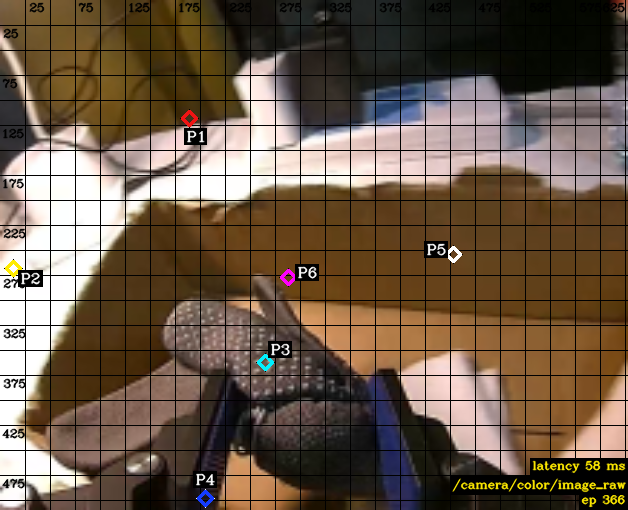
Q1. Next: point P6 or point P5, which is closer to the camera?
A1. Point P5.

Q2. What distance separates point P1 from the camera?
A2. Roughly 0.562 m.

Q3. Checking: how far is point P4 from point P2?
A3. Roughly 0.369 m.

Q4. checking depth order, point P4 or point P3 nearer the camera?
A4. Point P4.

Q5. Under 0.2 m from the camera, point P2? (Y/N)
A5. N.

